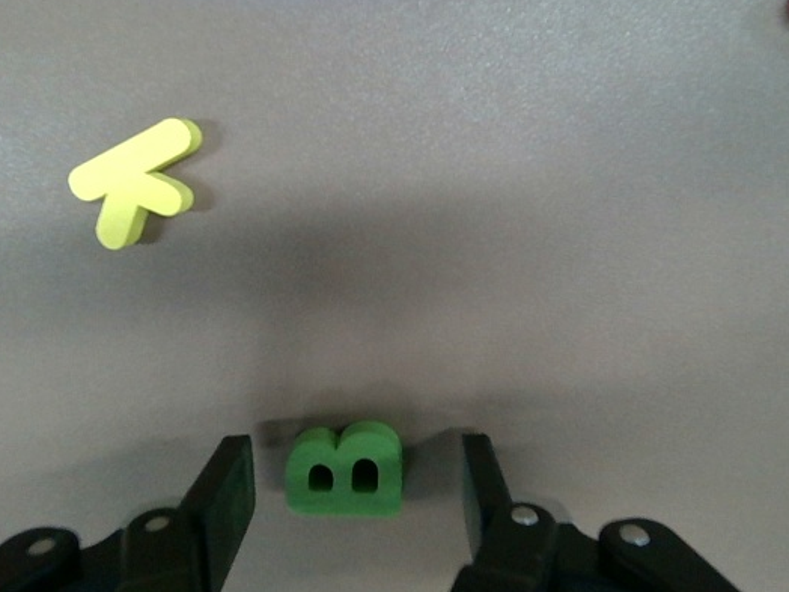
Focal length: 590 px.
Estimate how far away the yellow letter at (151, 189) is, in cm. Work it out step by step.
Physical size ≈ 2.0 cm
Edges: (125, 141), (166, 216)
Size in the image = √((166 - 125)² + (216 - 141)²) = 85 px
Depth = focal length · physical size / size in the image = 590 · 2.0 / 85 = 13.9 cm
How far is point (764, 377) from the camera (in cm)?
15.0
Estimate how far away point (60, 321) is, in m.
0.156
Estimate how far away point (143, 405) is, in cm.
15.9
